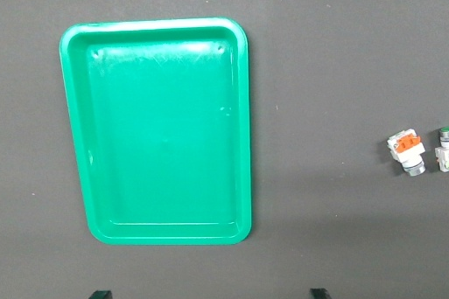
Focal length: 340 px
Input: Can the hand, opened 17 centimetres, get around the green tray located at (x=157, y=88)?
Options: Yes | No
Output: No
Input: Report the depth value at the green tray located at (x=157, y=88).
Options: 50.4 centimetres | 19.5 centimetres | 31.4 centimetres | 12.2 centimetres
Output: 50.4 centimetres
